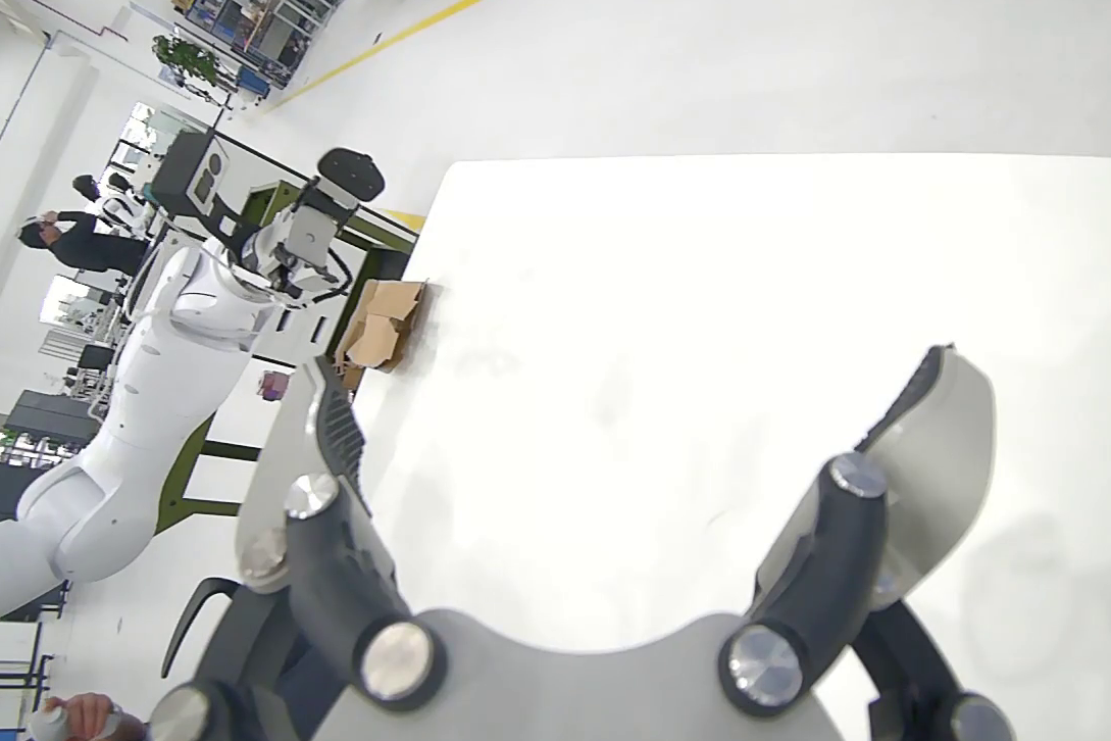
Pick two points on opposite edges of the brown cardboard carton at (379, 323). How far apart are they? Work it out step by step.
Actual span ≈ 14.1 cm
Opposite edges: (364, 366), (395, 282)
Span in pixels = √((395 - 364)² + (366 - 282)²) = 90 px
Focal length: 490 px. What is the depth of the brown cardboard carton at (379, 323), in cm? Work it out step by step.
Depth = focal length · actual span / span in pixels = 490 · 14.1 / 90 = 76.8 cm
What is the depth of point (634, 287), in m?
0.480
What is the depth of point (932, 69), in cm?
97.0
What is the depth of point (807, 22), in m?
1.231
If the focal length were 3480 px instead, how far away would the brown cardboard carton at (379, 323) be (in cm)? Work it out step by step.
Depth = focal length · actual span / span in pixels = 3480 · 14.1 / 90 = 545.2 cm
